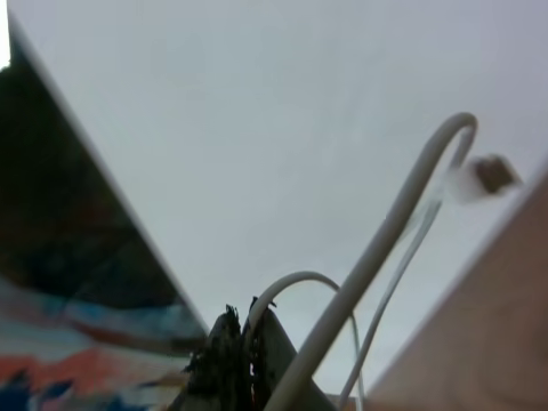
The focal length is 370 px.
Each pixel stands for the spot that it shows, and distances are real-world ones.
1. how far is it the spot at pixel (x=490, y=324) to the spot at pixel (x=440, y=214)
11.1 cm
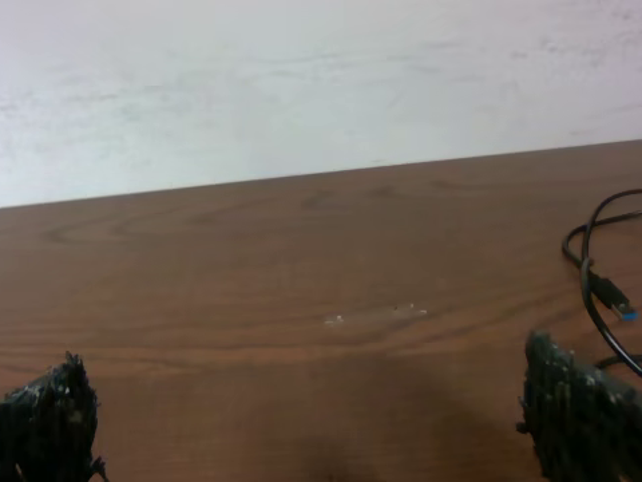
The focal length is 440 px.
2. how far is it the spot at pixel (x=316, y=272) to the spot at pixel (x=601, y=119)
46.9 cm
